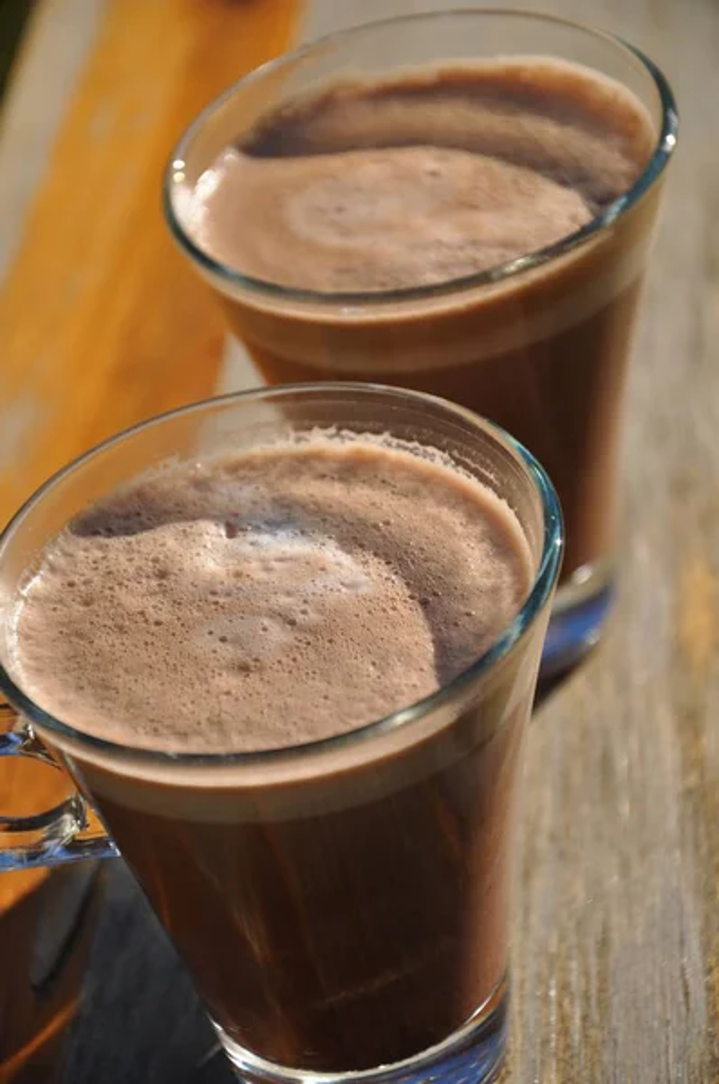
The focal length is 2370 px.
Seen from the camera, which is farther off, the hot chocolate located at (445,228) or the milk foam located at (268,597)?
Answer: The hot chocolate
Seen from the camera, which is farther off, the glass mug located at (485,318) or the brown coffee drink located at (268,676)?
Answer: The glass mug
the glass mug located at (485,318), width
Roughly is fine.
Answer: 8cm
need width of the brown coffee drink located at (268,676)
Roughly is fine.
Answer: 9cm
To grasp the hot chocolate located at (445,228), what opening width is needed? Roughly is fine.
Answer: 8cm
